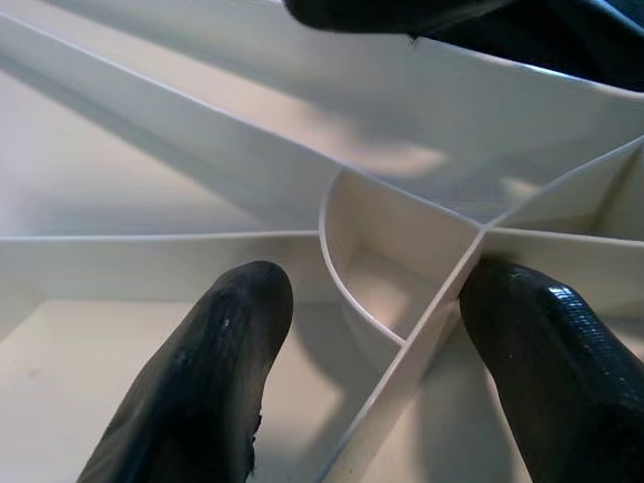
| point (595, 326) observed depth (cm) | 6.5 |
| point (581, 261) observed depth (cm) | 9.1 |
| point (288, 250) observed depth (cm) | 10.7 |
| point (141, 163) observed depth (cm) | 17.8 |
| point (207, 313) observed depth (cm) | 7.3 |
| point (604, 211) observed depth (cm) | 10.7 |
